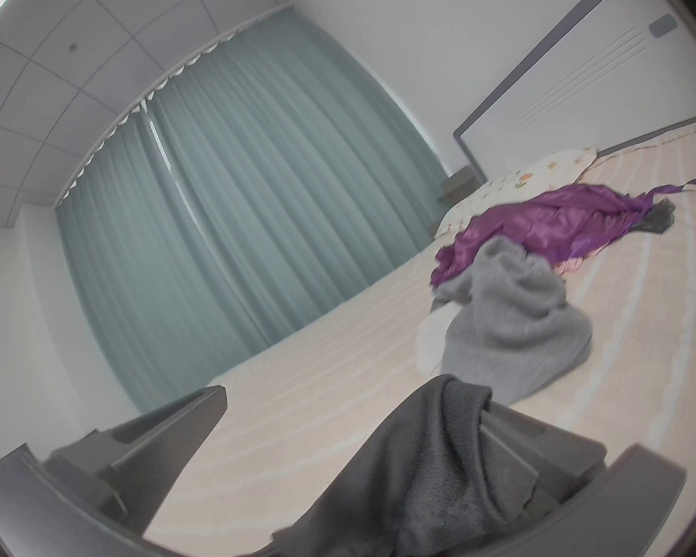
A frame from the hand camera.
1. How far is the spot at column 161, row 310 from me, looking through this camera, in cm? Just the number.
134
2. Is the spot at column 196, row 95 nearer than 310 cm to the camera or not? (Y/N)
Y
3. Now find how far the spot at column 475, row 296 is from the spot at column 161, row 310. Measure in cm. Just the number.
193
